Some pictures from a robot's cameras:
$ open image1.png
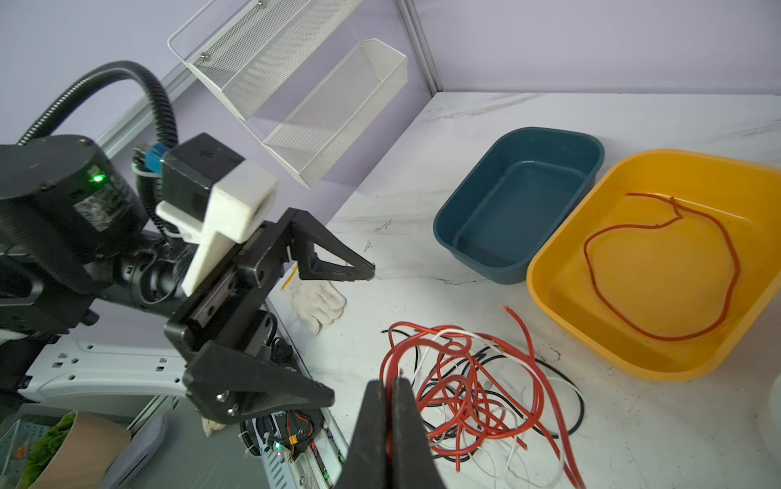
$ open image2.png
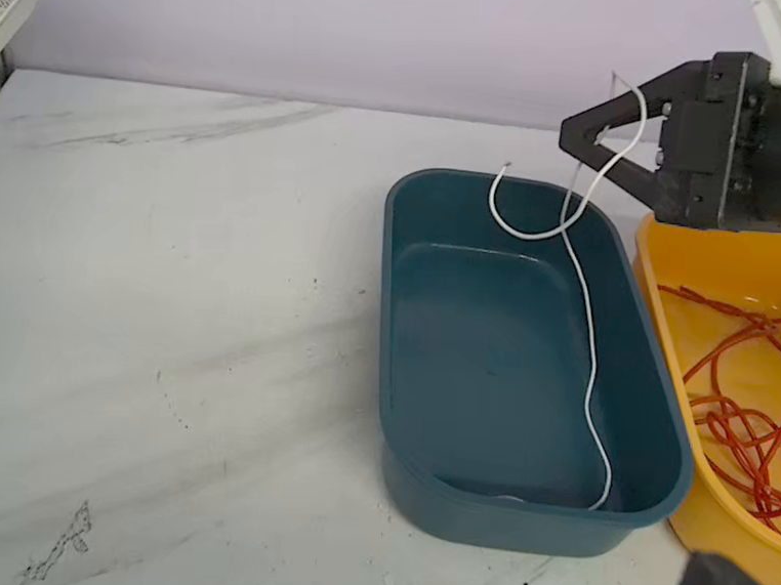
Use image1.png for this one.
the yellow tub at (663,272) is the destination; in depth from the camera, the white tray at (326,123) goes closer
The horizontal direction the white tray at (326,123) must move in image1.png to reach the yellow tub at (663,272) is right.
